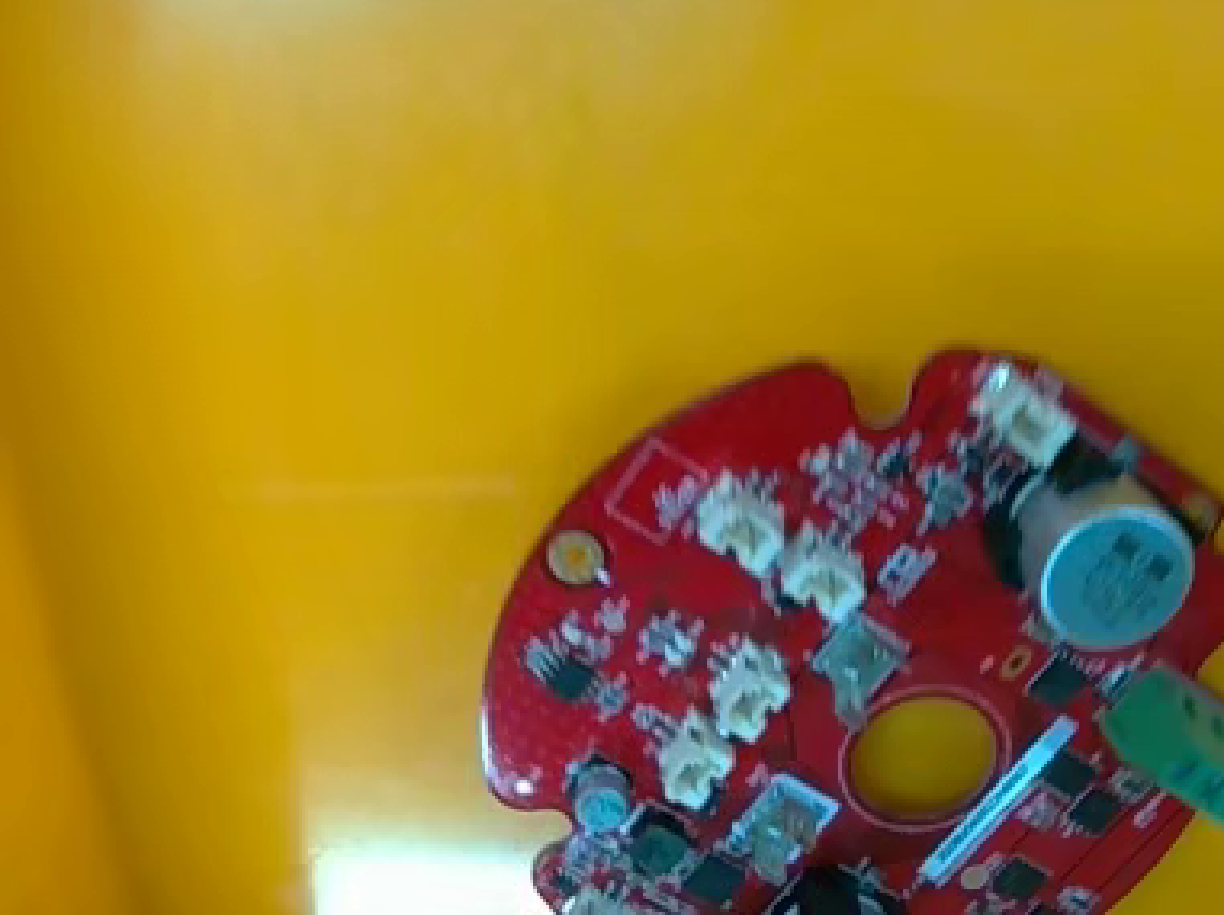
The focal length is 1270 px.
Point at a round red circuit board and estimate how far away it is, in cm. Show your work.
Position in the image: (888, 691)
Opposite edges: (534, 886), (1189, 479)
Size in pixels = √((1189 − 534)² + (886 − 479)²) = 771 px
Physical size ≈ 10.0 cm
Distance = focal length × physical size ÷ size in pixels = 1270 × 10.0 ÷ 771 = 16.5 cm
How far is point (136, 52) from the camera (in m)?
0.135
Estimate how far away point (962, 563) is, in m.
0.144
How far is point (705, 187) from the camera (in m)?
0.137
